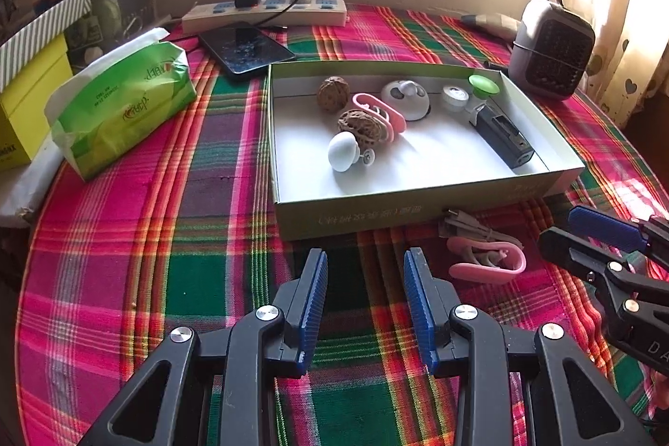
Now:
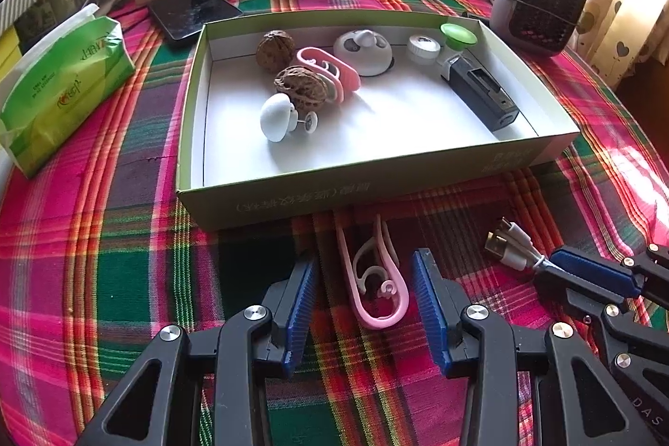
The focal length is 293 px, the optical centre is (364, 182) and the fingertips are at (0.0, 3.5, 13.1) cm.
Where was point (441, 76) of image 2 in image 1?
[469, 122]
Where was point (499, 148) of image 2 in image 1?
[518, 181]
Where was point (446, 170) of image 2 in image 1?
[476, 198]
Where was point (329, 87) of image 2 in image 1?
[383, 129]
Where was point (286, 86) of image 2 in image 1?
[349, 125]
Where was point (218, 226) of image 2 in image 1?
[297, 236]
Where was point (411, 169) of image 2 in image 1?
[453, 196]
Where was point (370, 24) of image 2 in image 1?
[409, 75]
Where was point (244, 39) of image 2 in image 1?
[305, 80]
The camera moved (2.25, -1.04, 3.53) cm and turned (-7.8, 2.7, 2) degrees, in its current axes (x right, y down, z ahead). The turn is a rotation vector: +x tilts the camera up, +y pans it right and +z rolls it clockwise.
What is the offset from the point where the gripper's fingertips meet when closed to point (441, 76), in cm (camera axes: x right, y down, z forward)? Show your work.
Same point in image 1: (469, 122)
Lens distortion: too large to triangulate
Depth by eye ≈ 21.9 cm
Right of the camera ≈ 6.1 cm
Down from the camera ≈ -8.5 cm
From the fingertips = (right, down, depth) − fingertips = (6.1, -8.5, 21.9) − (0.0, 3.5, 13.1) = (6.1, -12.0, 8.8) cm
If I closed now, would that point be between the fingertips? no
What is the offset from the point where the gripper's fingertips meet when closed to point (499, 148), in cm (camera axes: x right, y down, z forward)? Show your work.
Same point in image 1: (518, 181)
Lens distortion: too large to triangulate
Depth by eye ≈ 14.0 cm
Right of the camera ≈ 7.0 cm
Down from the camera ≈ -1.8 cm
From the fingertips = (right, down, depth) − fingertips = (7.0, -1.8, 14.0) − (0.0, 3.5, 13.1) = (7.0, -5.3, 0.9) cm
If I closed now, would that point be between the fingertips? no
